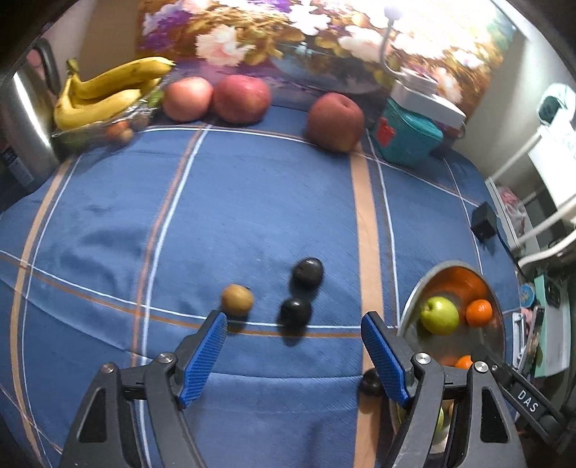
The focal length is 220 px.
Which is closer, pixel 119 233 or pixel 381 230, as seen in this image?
pixel 119 233

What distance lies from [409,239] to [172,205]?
26.9 centimetres

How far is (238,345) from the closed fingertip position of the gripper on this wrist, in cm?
6.7

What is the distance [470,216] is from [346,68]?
1.082 ft

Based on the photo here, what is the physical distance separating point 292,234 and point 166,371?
0.166 meters

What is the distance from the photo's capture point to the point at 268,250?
0.200 metres

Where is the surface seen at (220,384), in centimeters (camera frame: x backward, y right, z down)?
(-14.9, -5.7, 10.5)

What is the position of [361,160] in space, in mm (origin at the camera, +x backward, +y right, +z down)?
(-275, 97, -128)

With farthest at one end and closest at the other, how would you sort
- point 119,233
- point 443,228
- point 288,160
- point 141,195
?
point 443,228 → point 288,160 → point 141,195 → point 119,233

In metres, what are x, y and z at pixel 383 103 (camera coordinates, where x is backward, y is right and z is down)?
(-0.276, 0.150, -0.245)

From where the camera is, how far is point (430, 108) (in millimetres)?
210

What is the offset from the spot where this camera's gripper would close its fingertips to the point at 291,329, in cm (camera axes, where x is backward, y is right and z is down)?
(-4.8, 0.0, 3.0)

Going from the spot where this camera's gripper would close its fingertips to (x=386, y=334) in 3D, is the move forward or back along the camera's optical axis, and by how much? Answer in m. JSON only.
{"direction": "back", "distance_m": 0.040}

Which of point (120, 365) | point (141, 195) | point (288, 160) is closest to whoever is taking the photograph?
point (120, 365)

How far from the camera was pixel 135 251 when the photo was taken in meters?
0.172

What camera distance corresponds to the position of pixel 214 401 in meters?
0.142

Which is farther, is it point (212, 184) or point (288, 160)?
point (288, 160)

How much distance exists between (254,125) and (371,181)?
0.173m

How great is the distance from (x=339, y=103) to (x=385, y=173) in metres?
0.117

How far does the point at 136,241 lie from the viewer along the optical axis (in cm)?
17.5

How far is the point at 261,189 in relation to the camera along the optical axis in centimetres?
22.3

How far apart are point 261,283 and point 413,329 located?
0.167 meters

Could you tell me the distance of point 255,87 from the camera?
220mm

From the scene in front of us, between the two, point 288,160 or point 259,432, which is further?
point 288,160

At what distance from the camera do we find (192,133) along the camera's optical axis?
9.27 inches

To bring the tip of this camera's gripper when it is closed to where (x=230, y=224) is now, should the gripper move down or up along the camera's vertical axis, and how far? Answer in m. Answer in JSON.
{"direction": "up", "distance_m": 0.062}

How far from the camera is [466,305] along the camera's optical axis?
8.93 inches
